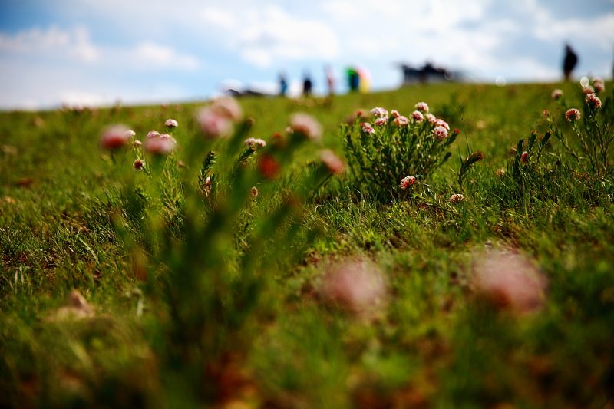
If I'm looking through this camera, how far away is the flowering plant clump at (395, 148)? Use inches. 30.6 inches
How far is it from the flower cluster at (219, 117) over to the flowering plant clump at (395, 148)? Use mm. 463 millimetres
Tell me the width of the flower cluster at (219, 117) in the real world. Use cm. 4.9 centimetres
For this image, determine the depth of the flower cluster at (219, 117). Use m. 0.403 metres
